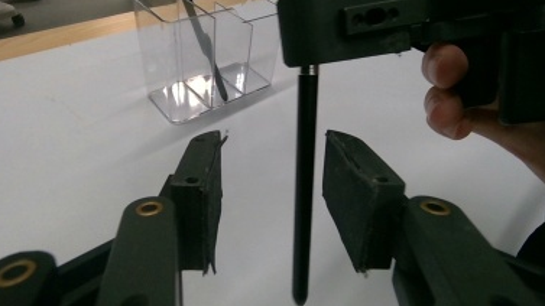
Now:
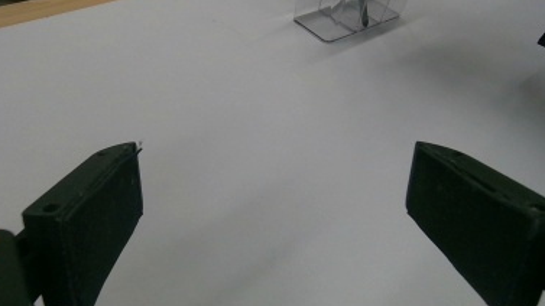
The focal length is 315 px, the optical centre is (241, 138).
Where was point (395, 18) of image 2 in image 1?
[264, 87]
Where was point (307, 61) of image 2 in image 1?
[144, 149]
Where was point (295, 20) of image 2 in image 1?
[149, 96]
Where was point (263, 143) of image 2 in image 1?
hidden
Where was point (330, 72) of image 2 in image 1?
[166, 164]
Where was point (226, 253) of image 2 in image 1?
out of view
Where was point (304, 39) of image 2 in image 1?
[152, 119]
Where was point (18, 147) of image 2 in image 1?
out of view
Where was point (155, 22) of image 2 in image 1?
out of view
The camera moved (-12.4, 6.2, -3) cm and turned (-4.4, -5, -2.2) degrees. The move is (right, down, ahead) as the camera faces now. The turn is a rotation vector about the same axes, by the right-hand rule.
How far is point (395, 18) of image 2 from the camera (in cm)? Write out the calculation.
Same point in image 1: (264, 87)
Lens distortion: small
Corrected for the turn = (264, 87) rotated by (4.4, 5, 2.2) degrees = (295, 63)
Disparity in x = 295 − 395 = -100 px
Pixels from centre = 295 − 241 = 54 px
Depth = (focal length × move right − pixels from centre × move ahead) ÷ disparity = (315 × (-12.4) − 54 × (-3)) ÷ (-100) = (-3906 − (-162)) ÷ (-100) = -3744 ÷ (-100) = 37.4 cm
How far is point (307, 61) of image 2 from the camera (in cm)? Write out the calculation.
Same point in image 1: (144, 149)
Lens distortion: small
Corrected for the turn = (144, 149) rotated by (4.4, 5, 2.2) degrees = (173, 122)
Disparity in x = 173 − 307 = -134 px
Pixels from centre = 173 − 241 = -68 px
Depth = (focal length × move right − pixels from centre × move ahead) ÷ disparity = (315 × (-12.4) − (-68) × (-3)) ÷ (-134) = (-3906 − 204) ÷ (-134) = -4110 ÷ (-134) = 30.7 cm
